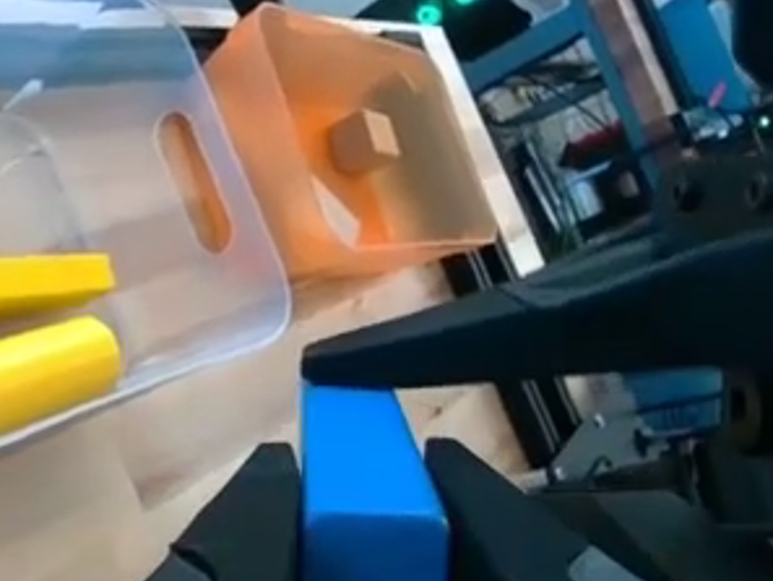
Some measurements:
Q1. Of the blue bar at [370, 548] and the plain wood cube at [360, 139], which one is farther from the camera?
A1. The plain wood cube.

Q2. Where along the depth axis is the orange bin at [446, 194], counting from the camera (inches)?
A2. Around 21.2 in.

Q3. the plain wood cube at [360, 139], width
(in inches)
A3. Around 1.7 in.

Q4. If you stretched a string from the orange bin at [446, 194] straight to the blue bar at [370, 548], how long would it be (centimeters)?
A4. Around 48.3 cm.

